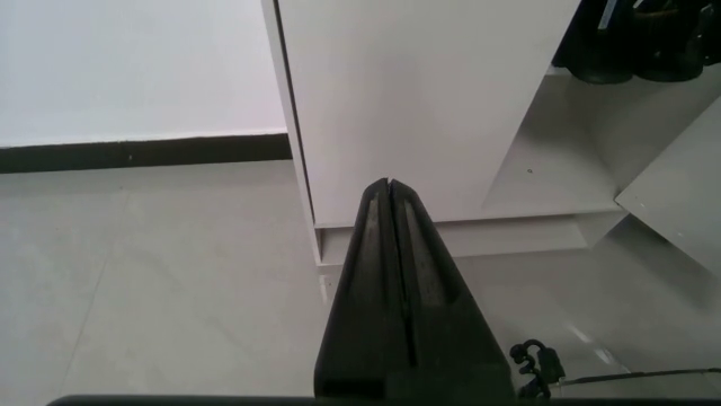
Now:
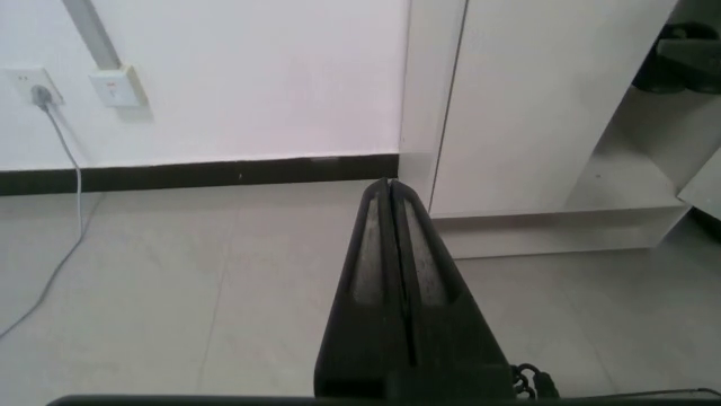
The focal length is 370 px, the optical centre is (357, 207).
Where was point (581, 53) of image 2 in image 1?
[460, 38]
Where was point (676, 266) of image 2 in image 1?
[614, 272]
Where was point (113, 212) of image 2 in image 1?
out of view
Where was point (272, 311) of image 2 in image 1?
[143, 324]
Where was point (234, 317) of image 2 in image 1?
[100, 331]
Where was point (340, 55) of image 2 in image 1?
[210, 17]
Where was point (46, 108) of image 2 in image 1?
out of view
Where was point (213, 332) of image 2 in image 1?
[73, 348]
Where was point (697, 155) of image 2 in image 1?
[641, 155]
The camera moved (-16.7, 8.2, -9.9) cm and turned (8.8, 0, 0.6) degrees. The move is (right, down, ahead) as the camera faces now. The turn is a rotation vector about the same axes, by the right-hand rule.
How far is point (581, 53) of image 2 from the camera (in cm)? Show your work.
Same point in image 1: (460, 38)
Lens distortion: small
Without the rotation = (460, 38) rotated by (-8.8, 0, -0.6) degrees = (453, 102)
Shift in x = 453 − 581 = -128 px
Pixels from centre = 453 − 357 = 96 px
Depth = (focal length × move right − pixels from centre × move ahead) / shift = (370 × (-16.7) − 96 × (-9.9)) / (-128) = (-6179 − (-950.4)) / (-128) = -5228.6 / (-128) = 40.8 cm
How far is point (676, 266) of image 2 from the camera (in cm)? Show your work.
Same point in image 1: (614, 272)
Lens distortion: small
Without the rotation = (614, 272) rotated by (-8.8, 0, -0.6) degrees = (625, 330)
Shift in y = 330 − 266 = 64 px
Pixels from centre = 330 − 207 = 123 px
Depth = (focal length × move down − pixels from centre × move ahead) / shift = (370 × 8.2 − 123 × (-9.9)) / 64 = (3034 − (-1217.7)) / 64 = 4251.7 / 64 = 66.4 cm
